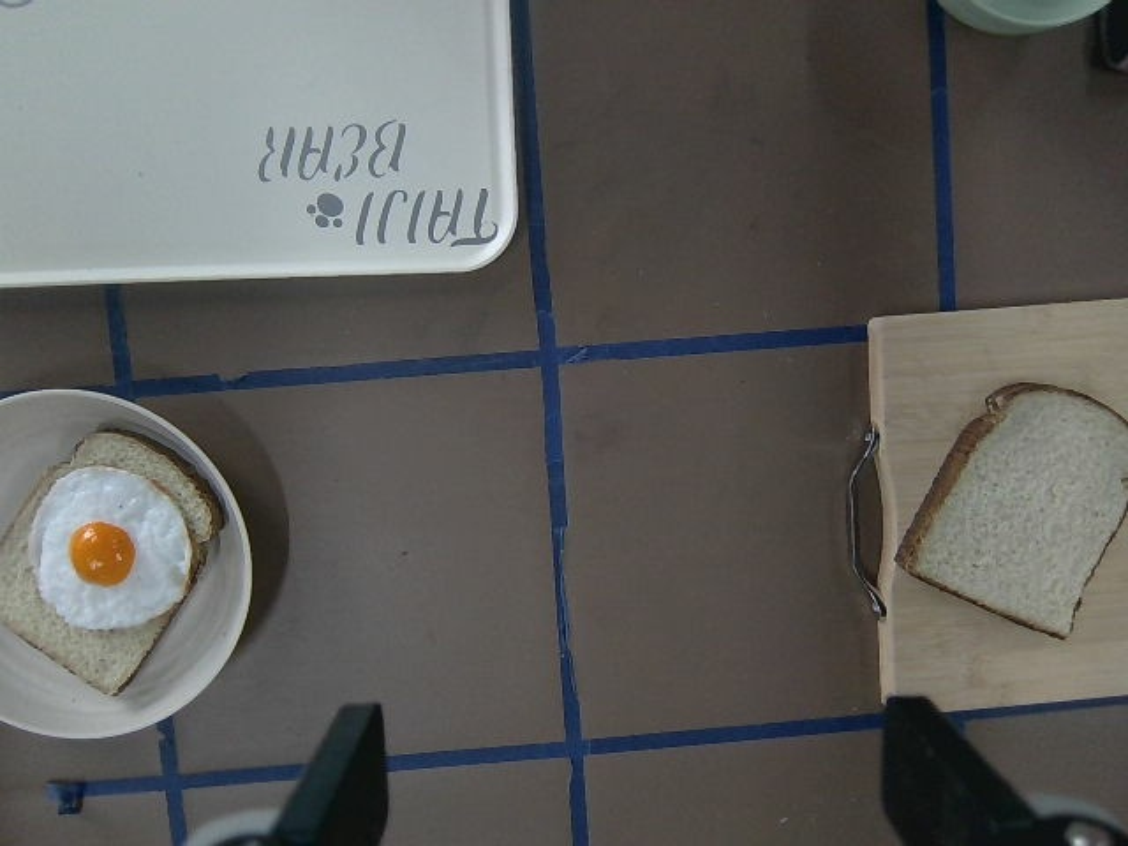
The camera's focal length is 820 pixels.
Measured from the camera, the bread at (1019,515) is 0.466 m away.
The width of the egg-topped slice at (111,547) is 0.089 m.
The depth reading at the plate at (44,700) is 0.470 m.
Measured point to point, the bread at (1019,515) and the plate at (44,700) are 0.569 m apart.
